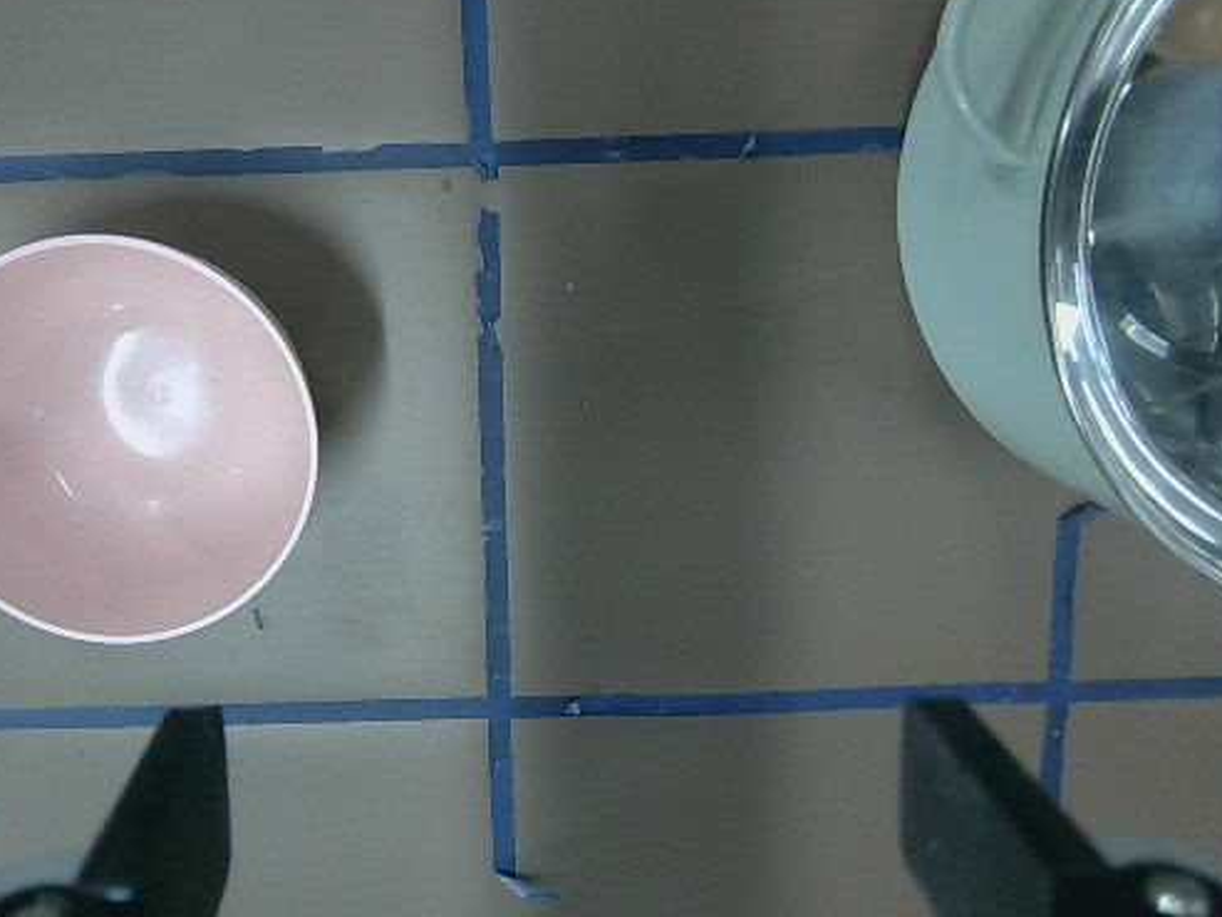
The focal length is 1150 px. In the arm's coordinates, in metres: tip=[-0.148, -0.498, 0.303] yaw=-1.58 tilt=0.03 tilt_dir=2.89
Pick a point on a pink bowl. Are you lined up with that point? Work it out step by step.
Pink bowl: pixel (105, 420)
Where the gripper would land: (510, 356)
Gap right in the image ≈ -0.163 m
Gap up in the image ≈ -0.020 m
Image right, in the arm's axes = (cos(yaw), sin(yaw)) = (cos(-1.58), sin(-1.58)) = (-0.009, -1.000)
Image up, in the arm's axes = (-sin(yaw), cos(yaw)) = (1.000, -0.009)
Move = gap right * image right + gap up * image up = -0.163 * (-0.009, -1.000) + (-0.020) * (1.000, -0.009) = (-0.019, 0.163) m
Target = tip + move = (-0.148, -0.498) + (-0.019, 0.163) = (-0.167, -0.335) m
Length of the move = sqrt((-0.019)^2 + 0.163^2) = 0.164 m
Lined up (within 0.02 m)? 0.164 >= 0.02, so no
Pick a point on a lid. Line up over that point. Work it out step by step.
Lid: pixel (1151, 162)
Where the gripper would land: (510, 356)
Gap right in the image ≈ 0.225 m
Gap up in the image ≈ 0.074 m
Image right, in the arm's axes = (cos(yaw), sin(yaw)) = (cos(-1.58), sin(-1.58)) = (-0.009, -1.000)
Image up, in the arm's axes = (-sin(yaw), cos(yaw)) = (1.000, -0.009)
Move = gap right * image right + gap up * image up = 0.225 * (-0.009, -1.000) + 0.074 * (1.000, -0.009) = (0.072, -0.226) m
Target = tip + move = (-0.148, -0.498) + (0.072, -0.226) = (-0.076, -0.724) m
Length of the move = sqrt(0.072^2 + (-0.226)^2) = 0.237 m
Already lined up (within 0.02 m)? 0.237 >= 0.02, so no
